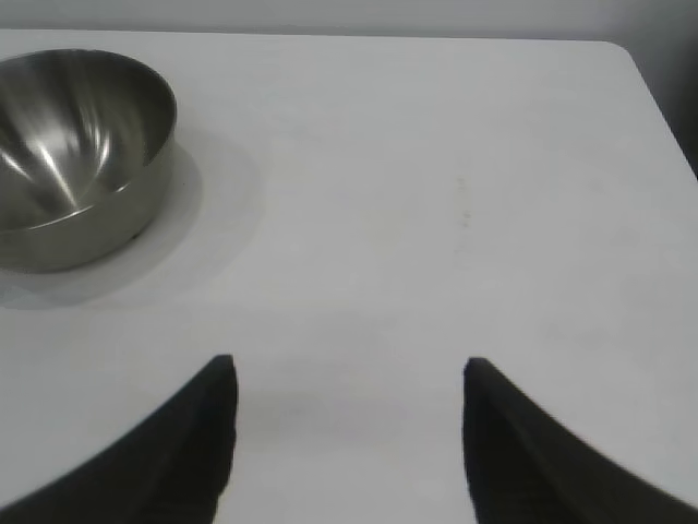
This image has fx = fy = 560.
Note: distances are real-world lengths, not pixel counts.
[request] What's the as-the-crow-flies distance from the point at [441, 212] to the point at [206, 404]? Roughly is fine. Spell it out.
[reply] Forty centimetres
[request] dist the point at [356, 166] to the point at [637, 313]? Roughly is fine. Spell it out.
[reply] Twenty-six centimetres
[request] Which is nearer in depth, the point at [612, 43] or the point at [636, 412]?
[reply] The point at [636, 412]
